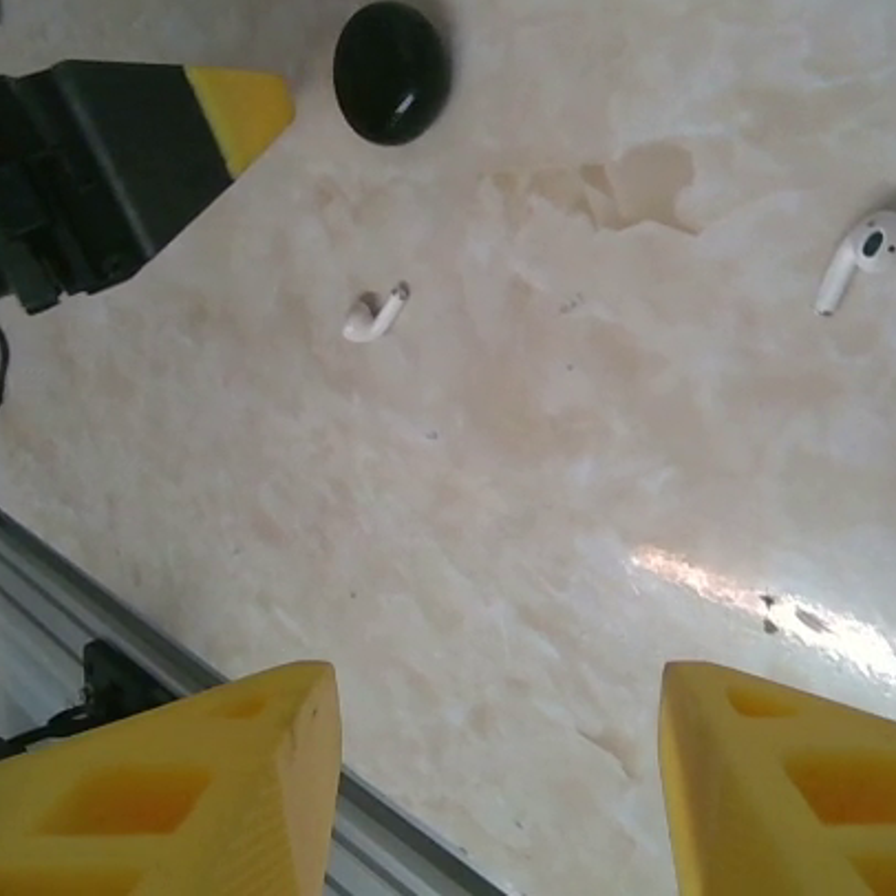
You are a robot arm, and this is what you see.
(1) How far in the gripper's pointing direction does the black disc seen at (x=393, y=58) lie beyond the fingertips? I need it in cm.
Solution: 24.9 cm along the approach axis.
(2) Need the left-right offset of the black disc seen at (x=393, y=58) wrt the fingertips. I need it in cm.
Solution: Close to 3.4 cm to the left.
